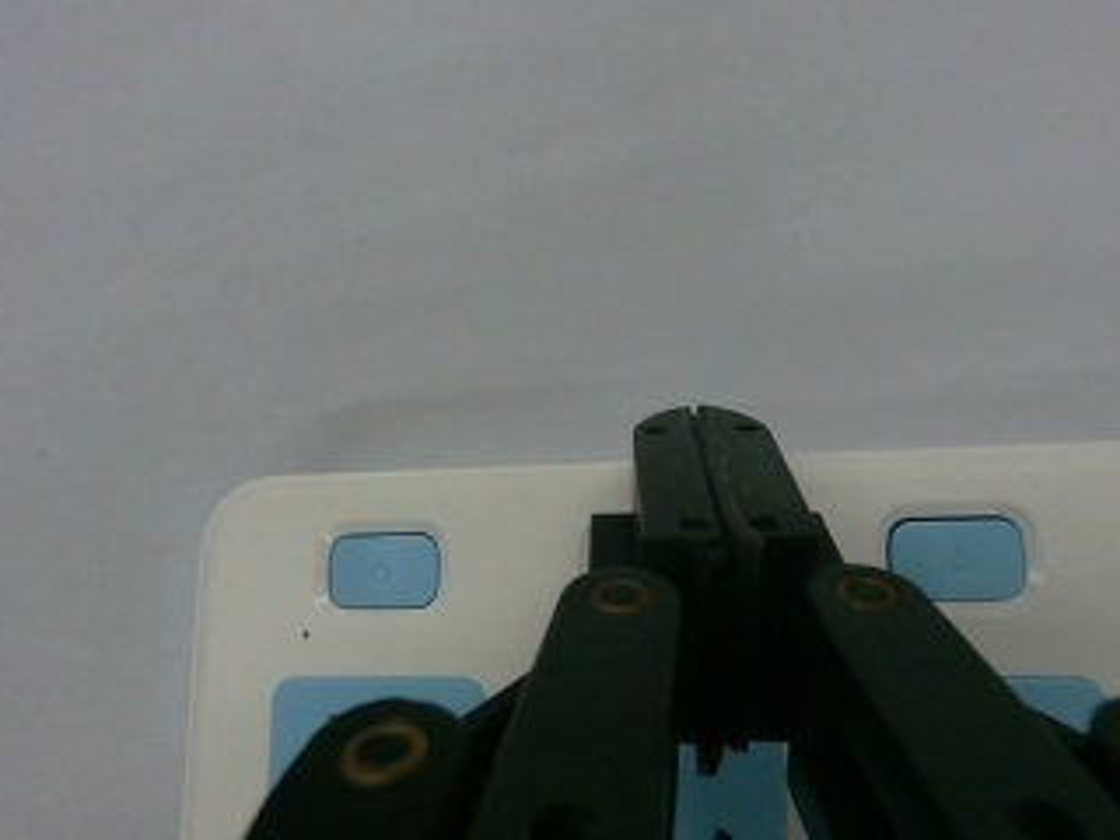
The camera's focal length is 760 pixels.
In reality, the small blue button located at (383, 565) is 1 cm wide.
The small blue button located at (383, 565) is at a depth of 12 cm.
